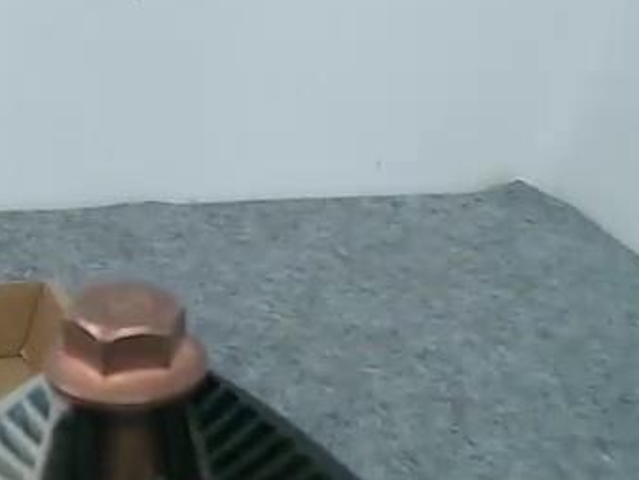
shallower of the copper bolt located at 129,348 and the point at 435,93	the copper bolt located at 129,348
nearer of the point at 327,76 and the point at 634,86	the point at 327,76
camera range to the point at 480,405	516 mm
foreground pick, the point at 632,141 vs the point at 294,365	the point at 294,365
the point at 258,469 range from camera	98 mm
